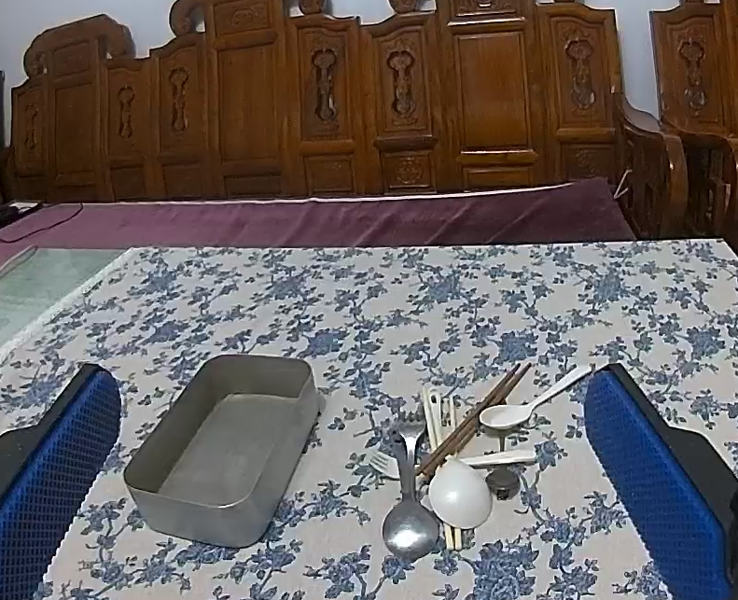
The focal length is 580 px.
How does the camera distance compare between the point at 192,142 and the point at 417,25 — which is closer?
the point at 417,25

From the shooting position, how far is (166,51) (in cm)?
161.7

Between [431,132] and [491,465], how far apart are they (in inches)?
45.60

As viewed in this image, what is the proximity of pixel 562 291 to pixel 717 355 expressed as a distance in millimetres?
238

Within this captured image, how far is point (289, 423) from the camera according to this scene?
510 mm

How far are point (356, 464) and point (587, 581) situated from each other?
236mm

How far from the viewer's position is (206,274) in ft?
3.006

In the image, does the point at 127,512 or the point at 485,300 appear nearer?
the point at 127,512

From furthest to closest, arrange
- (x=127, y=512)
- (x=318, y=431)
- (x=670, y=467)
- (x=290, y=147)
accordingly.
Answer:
(x=290, y=147) → (x=318, y=431) → (x=127, y=512) → (x=670, y=467)

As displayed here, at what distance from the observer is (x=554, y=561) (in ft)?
1.285

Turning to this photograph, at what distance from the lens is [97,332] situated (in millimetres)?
775

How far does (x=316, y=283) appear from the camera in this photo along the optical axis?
2.819 ft

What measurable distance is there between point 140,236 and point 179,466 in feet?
3.476

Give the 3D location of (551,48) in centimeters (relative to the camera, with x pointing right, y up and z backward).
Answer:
(48.8, 64.5, -135.0)

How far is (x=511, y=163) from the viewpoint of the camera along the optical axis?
56.95 inches

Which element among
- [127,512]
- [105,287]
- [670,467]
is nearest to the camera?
[670,467]

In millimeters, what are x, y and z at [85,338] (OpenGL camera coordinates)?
(-407, -66, -761)

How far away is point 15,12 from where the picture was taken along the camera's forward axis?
5.630ft

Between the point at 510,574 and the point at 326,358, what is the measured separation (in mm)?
358

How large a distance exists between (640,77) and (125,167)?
5.314 ft

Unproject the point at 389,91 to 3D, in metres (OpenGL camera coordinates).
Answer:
(0.058, 0.561, -1.487)

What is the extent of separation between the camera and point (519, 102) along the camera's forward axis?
4.620ft
